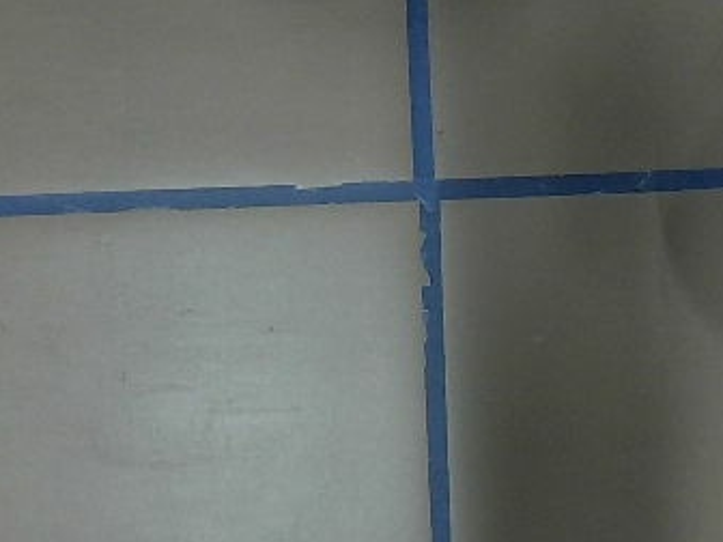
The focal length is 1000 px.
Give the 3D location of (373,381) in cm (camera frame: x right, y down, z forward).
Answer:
(0.6, 5.4, 49.0)

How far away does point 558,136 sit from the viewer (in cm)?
47.0

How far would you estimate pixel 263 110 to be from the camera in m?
0.480

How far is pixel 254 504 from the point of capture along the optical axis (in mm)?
502

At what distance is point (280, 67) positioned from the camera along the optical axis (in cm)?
47.7

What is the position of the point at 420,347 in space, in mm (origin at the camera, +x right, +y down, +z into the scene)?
(29, 37, 487)

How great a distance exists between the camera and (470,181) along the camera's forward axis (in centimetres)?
47.6

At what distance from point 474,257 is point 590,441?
0.108 m

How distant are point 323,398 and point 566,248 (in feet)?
0.458

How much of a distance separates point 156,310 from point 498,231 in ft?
0.560

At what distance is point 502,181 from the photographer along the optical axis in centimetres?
47.5

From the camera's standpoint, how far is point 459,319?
484 millimetres

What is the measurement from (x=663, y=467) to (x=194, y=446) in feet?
0.760

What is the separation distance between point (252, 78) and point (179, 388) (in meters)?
0.155

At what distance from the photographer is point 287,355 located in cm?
49.2

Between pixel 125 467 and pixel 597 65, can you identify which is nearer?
pixel 597 65

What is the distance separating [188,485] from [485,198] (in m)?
0.203

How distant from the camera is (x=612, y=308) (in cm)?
47.8

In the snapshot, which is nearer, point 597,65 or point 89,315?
point 597,65

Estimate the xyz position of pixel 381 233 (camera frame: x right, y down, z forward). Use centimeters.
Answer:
(1.0, -1.8, 48.2)
